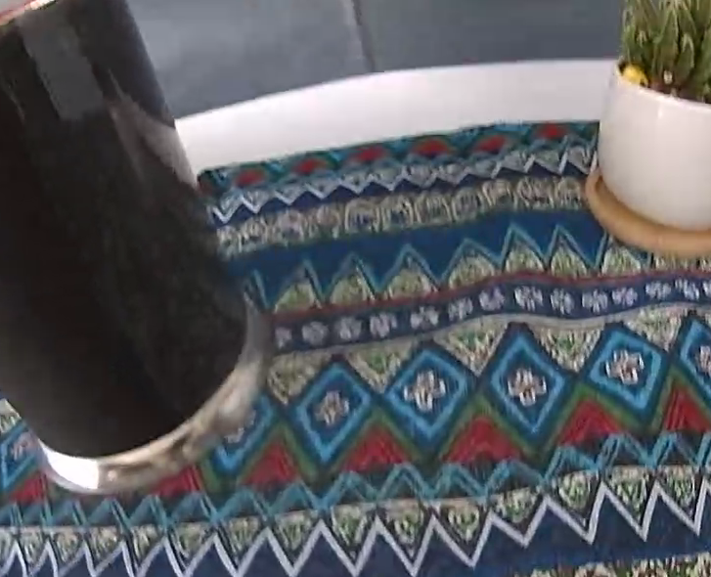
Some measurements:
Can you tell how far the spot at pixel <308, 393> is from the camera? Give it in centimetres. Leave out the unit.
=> 22.5
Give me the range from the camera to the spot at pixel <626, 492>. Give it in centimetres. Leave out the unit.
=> 16.7
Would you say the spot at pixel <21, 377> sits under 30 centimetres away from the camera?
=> Yes.
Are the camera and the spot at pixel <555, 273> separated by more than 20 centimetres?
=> Yes.
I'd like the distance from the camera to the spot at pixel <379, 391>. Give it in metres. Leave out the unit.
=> 0.218
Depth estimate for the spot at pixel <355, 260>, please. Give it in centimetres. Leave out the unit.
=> 28.2
